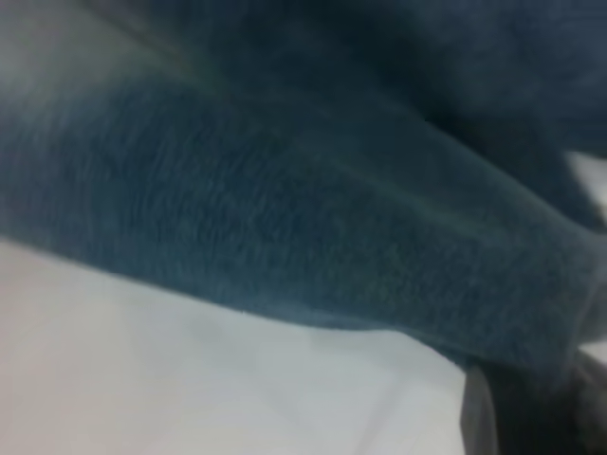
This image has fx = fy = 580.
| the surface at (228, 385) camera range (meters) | 0.293 |
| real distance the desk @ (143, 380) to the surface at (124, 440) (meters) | 0.033 |
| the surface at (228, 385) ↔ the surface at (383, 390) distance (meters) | 0.078 |
